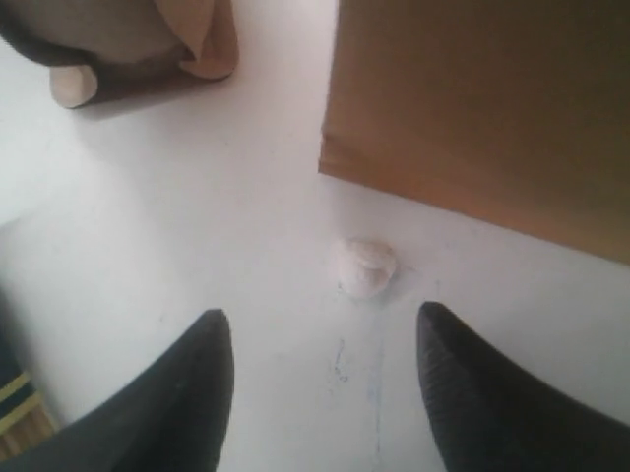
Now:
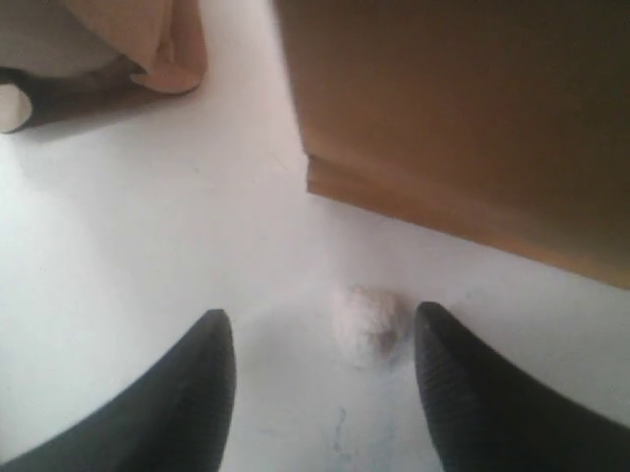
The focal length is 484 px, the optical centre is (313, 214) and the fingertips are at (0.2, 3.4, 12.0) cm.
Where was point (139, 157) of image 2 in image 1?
[181, 132]
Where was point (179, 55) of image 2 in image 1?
[218, 45]
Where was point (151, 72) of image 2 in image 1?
[198, 59]
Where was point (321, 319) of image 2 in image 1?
[324, 262]
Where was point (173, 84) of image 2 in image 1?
[213, 71]
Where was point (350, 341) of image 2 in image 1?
[349, 276]
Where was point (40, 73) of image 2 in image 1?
[109, 57]
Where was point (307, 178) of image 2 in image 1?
[320, 160]
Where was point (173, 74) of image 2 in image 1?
[213, 62]
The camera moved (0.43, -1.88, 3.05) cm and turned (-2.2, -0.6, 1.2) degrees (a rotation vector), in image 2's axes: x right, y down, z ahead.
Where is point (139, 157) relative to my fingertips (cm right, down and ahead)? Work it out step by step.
Same point in image 1: (181, 132)
Lens distortion: small
Without the rotation = (181, 132) rotated by (2.2, 0.6, -1.2) degrees = (184, 116)
Parallax in x = 184 - 139 = 45 px
Pixels from centre = 184 - 313 = -129 px
Depth = (focal length · move right - pixels from centre · move ahead) / parallax = (484 · 0.43 - (-129) · 3.05) / 45 = (208.12 - (-393.45)) / 45 = 601.57 / 45 = 13.4 cm
Right of the camera = (x - centre x) · depth / focal length = (139 - 313) · 13.4 / 484 = -4.8 cm
Down from the camera = (y - centre y) · depth / focal length = (157 - 214) · 13.4 / 484 = -1.6 cm
From the fingertips = (right, down, depth) - fingertips = (-4.8, -1.6, 13.4) - (0.2, 3.4, 12.0) = (-5.0, -5.0, 1.4) cm
Would closing now pinch that exact spot? no
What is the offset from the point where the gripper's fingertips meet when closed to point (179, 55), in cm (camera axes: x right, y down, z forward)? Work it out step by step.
Same point in image 1: (218, 45)
Lens distortion: small
Without the rotation = (218, 45) rotated by (2.2, 0.6, -1.2) degrees = (218, 26)
Parallax in x = 218 - 179 = 39 px
Pixels from centre = 218 - 313 = -95 px
Depth = (focal length · move right - pixels from centre · move ahead) / parallax = (484 · 0.43 - (-95) · 3.05) / 39 = (208.12 - (-289.75)) / 39 = 497.87 / 39 = 12.8 cm
Right of the camera = (x - centre x) · depth / focal length = (179 - 313) · 12.8 / 484 = -3.5 cm
Down from the camera = (y - centre y) · depth / focal length = (55 - 214) · 12.8 / 484 = -4.2 cm
From the fingertips = (right, down, depth) - fingertips = (-3.5, -4.2, 12.8) - (0.2, 3.4, 12.0) = (-3.7, -7.6, 0.8) cm
Would closing now pinch that exact spot? no
